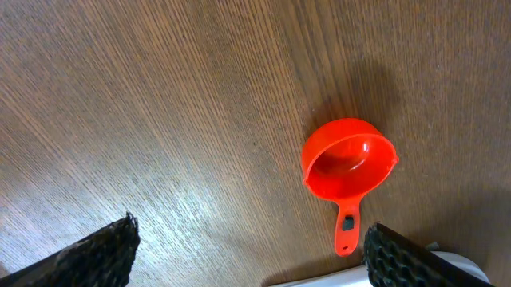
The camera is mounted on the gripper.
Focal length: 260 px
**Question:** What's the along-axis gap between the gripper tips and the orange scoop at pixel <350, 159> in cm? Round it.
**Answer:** 10 centimeters

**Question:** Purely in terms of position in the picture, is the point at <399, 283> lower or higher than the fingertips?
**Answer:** lower

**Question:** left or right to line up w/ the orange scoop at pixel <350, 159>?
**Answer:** right

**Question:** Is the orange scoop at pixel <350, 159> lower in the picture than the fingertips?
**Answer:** no

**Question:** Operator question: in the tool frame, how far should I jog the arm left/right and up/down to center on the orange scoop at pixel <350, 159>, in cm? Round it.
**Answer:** right: 7 centimeters; down: 2 centimeters

